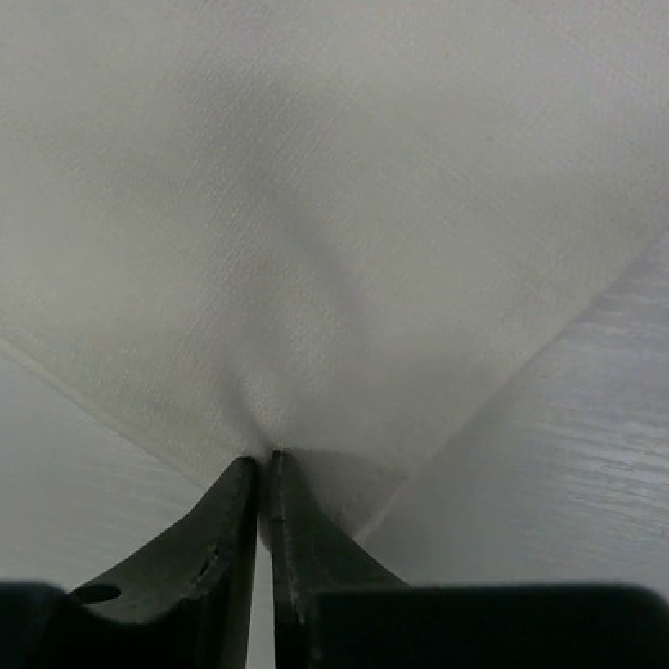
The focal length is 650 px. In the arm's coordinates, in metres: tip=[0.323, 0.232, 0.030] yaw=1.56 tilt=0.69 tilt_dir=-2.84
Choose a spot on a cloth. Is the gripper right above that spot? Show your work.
Cloth: pixel (259, 220)
Going straight down, the gripper lands at: (269, 464)
Gap right in the image ≈ -0.001 m
Gap up in the image ≈ 0.056 m
Image right, in the arm's axes = (cos(yaw), sin(yaw)) = (cos(1.56), sin(1.56)) = (0.011, 1.000)
Image up, in the arm's axes = (-sin(yaw), cos(yaw)) = (-1.000, 0.011)
Move = gap right × image right + gap up × image up = -0.001 × (0.011, 1.000) + 0.056 × (-1.000, 0.011) = (-0.056, 0.000) m
Goal = tip + move = (0.323, 0.232) + (-0.056, 0.000) = (0.267, 0.232) m
Distance to move = √((-0.056)² + 0.000²) = 0.056 m
Lined up (within 0.02 m)? 0.056 ≥ 0.02, so no
